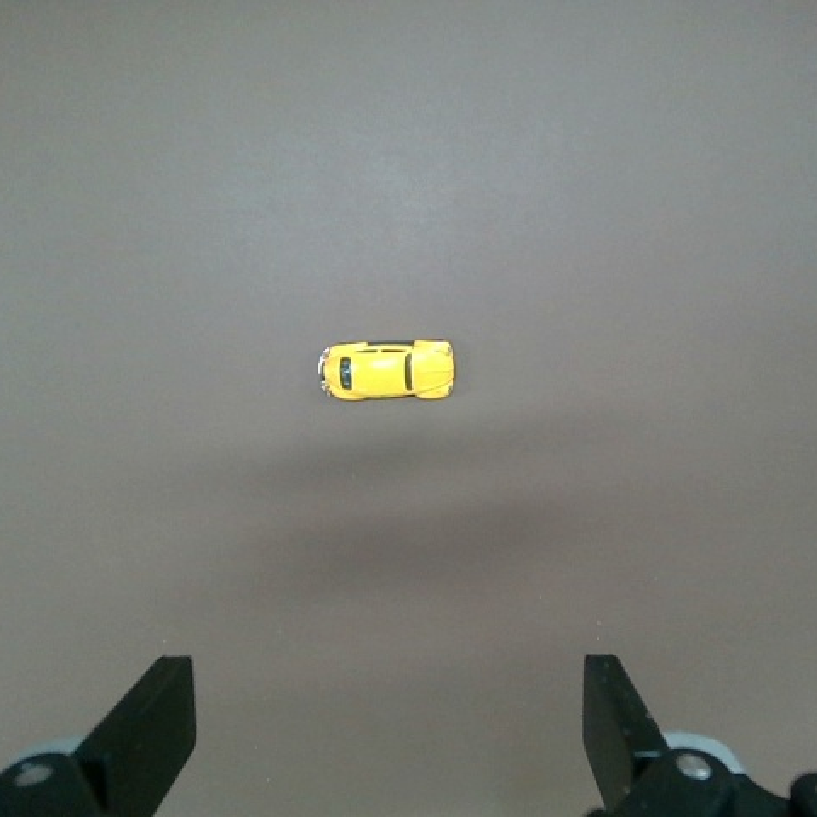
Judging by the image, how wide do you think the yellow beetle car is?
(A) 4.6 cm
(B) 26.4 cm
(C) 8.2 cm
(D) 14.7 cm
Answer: (A) 4.6 cm
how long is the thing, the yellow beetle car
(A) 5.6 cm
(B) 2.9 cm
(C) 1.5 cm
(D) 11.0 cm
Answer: (D) 11.0 cm
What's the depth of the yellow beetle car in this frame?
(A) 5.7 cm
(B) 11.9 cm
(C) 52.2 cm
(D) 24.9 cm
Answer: (C) 52.2 cm
